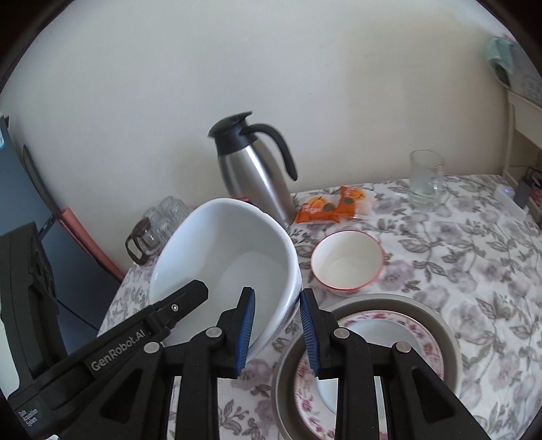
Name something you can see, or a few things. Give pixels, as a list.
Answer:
- grey pan (447, 333)

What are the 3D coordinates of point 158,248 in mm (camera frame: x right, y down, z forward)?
(-376, 31, 600)

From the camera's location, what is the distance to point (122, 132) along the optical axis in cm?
51.3

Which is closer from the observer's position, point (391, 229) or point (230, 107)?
point (391, 229)

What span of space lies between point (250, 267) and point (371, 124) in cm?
46.4

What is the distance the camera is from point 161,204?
64.8 cm

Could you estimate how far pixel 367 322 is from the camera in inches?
9.21

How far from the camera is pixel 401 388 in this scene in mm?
43

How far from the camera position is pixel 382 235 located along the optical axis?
362mm

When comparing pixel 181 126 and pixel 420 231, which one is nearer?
pixel 420 231

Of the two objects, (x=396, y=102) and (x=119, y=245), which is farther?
(x=119, y=245)

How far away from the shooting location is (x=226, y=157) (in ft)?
1.237

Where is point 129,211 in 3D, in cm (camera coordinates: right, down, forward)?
(-67.9, -12.6, 79.6)

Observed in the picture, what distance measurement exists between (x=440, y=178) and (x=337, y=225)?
0.810 feet

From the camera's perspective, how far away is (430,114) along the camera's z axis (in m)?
0.342

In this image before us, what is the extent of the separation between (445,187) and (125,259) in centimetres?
166.8

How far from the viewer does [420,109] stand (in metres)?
0.343

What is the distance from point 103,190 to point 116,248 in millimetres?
526
